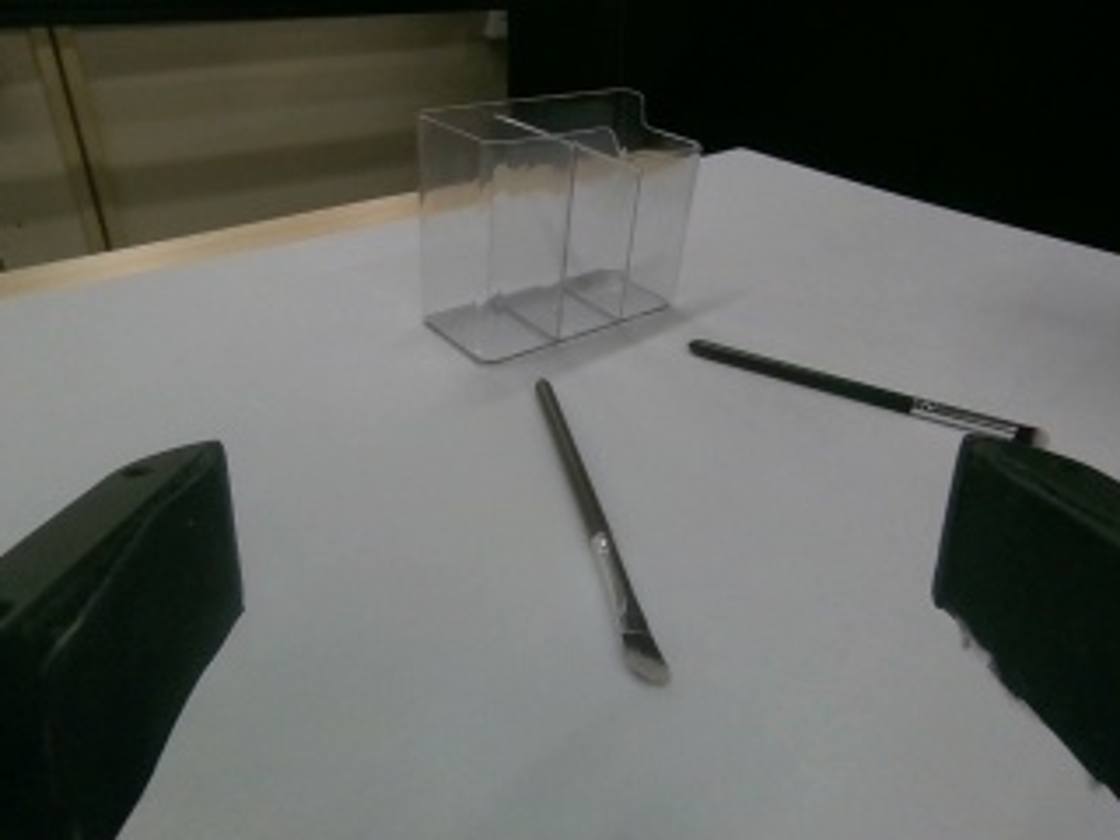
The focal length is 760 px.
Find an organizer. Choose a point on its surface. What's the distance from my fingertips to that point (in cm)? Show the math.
Where the fingertips would meet: pixel (576, 470), depth ~ 11.4 cm
Organizer: pixel (554, 183), depth ~ 31.6 cm
Forward = object depth - fingertip depth = 31.6 - 11.4 = 20.2 cm
Right of the fingertips ~ 0.8 cm
Down from the fingertips ~ -10.6 cm
Total distance = sqrt(forward**2 + right**2 + down**2) = sqrt(20.2**2 + 0.8**2 + (-10.6)**2) = 22.8 cm
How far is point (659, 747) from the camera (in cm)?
19.3
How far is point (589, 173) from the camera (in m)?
0.326
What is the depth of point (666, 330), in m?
0.386
